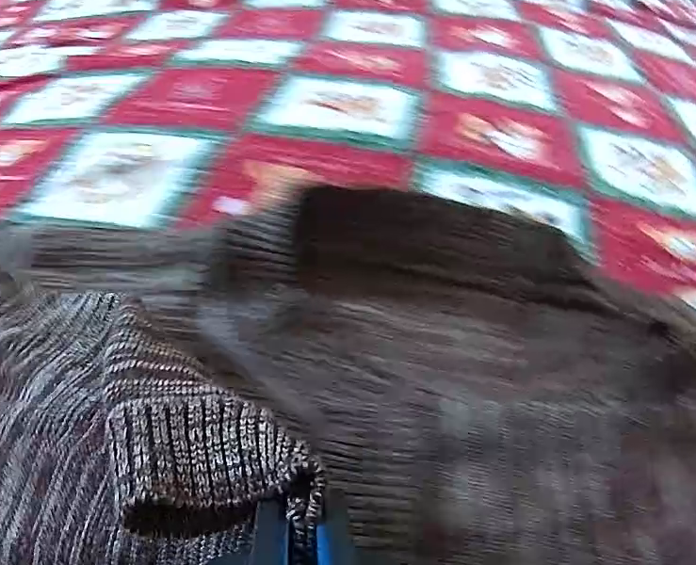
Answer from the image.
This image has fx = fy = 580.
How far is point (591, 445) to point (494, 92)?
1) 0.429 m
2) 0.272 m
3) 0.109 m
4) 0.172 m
2) 0.272 m
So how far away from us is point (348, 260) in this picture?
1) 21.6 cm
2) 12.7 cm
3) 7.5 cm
1) 21.6 cm
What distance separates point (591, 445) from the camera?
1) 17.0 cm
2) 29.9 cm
1) 17.0 cm
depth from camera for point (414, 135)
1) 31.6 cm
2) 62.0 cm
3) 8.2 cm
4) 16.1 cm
1) 31.6 cm
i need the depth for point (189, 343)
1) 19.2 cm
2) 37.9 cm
1) 19.2 cm
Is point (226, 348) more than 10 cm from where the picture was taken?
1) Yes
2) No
1) Yes
